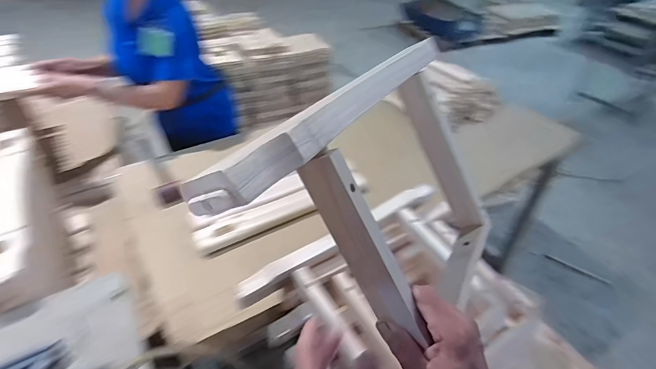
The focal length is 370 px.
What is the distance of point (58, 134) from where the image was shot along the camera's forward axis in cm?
132.0

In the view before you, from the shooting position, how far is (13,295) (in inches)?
25.44

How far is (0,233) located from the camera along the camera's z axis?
67.7cm

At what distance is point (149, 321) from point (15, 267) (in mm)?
267

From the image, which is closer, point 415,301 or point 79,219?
point 415,301

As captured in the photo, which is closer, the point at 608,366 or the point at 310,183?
the point at 310,183

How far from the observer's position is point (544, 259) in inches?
74.19

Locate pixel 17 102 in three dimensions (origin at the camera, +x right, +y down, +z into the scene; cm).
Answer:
(-105.2, -27.7, 126.6)

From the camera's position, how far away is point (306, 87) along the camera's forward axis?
7.555 feet

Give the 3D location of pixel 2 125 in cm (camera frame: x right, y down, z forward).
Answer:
(-94.1, -17.1, 108.1)

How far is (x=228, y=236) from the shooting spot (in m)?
0.899

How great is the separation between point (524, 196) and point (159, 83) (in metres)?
1.997

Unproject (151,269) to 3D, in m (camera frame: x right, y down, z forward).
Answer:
(-0.408, 0.196, 0.868)

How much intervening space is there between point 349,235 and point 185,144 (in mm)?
1308

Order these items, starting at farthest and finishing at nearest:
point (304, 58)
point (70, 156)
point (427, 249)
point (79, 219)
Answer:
point (304, 58) > point (70, 156) > point (79, 219) > point (427, 249)

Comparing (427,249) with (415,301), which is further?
(427,249)

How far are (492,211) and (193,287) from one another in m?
2.067

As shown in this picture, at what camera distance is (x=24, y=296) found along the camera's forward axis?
0.657m

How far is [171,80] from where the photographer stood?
1127mm

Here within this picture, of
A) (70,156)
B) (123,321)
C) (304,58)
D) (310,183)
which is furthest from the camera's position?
(304,58)

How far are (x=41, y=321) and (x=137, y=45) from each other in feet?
2.659

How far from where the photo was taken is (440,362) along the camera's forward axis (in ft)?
1.160

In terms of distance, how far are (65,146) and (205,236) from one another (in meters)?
0.815
